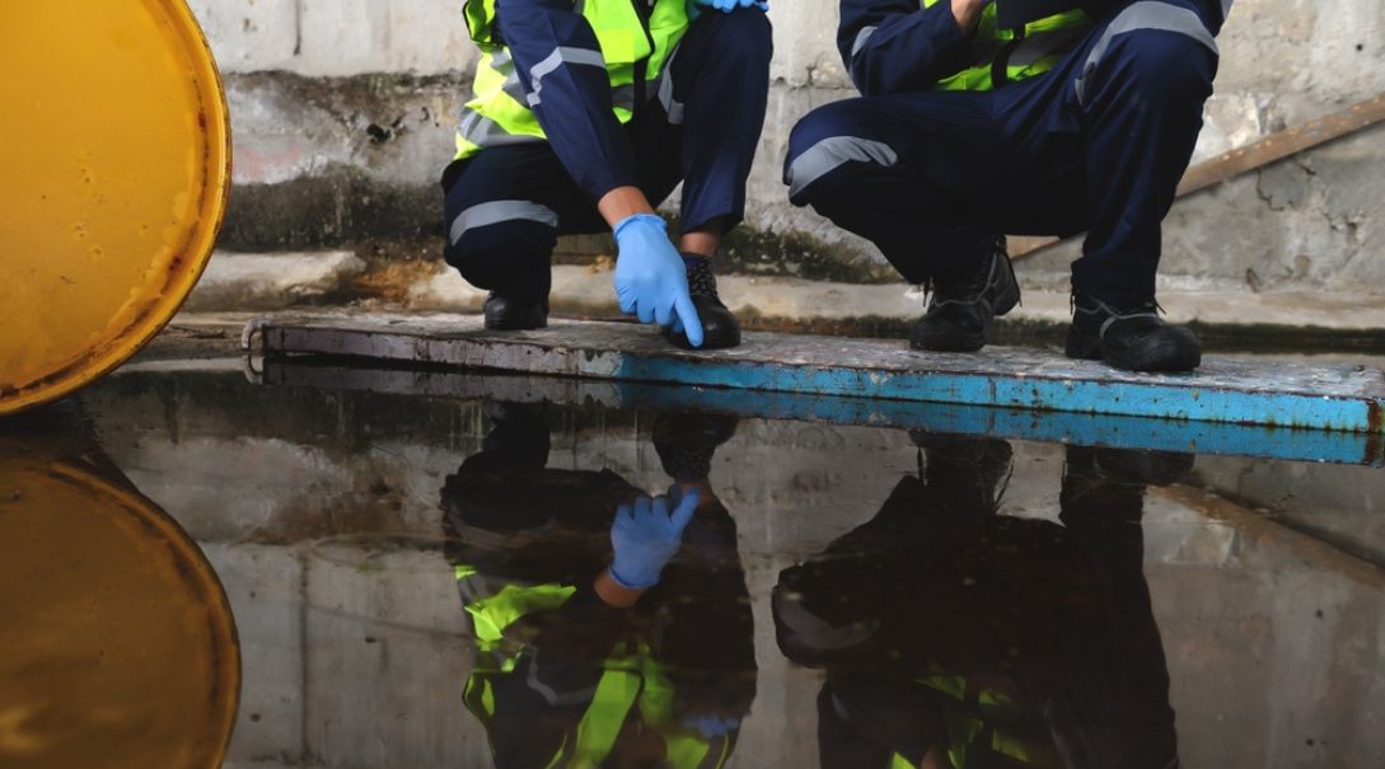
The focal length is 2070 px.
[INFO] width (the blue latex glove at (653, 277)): 0.1 meters
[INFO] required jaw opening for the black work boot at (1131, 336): 0.1 meters
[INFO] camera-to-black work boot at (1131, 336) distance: 2.9 meters
